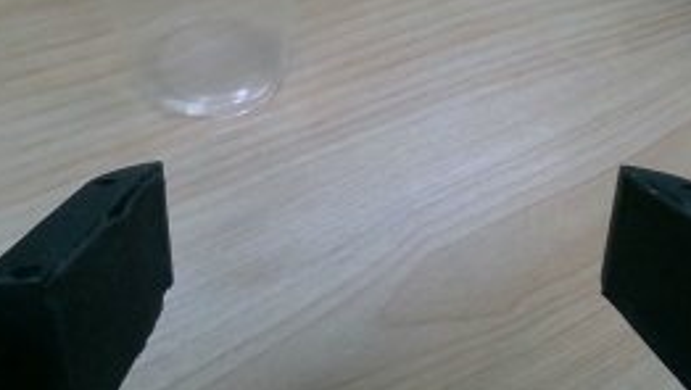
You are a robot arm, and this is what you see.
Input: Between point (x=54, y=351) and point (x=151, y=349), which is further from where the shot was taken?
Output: point (x=151, y=349)
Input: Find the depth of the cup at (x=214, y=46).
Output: 0.153 metres
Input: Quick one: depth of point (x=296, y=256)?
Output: 0.152 metres
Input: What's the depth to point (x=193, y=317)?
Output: 0.141 metres
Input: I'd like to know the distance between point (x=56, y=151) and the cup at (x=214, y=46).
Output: 0.056 metres
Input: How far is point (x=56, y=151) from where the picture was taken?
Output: 0.162 metres
